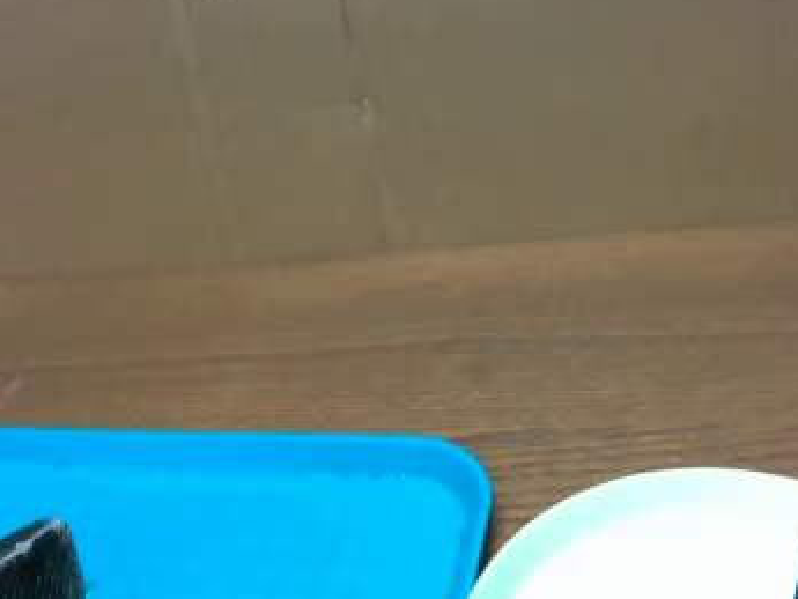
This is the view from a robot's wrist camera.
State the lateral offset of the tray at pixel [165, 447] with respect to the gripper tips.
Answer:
Left: 15.1 cm
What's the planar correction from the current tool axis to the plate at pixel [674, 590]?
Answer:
Right: 9.0 cm, down: 15.3 cm
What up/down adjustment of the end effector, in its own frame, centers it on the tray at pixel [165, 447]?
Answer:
Down: 18.2 cm
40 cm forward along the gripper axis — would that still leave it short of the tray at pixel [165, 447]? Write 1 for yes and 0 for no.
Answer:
0
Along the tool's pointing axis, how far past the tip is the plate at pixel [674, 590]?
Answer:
About 14.0 cm
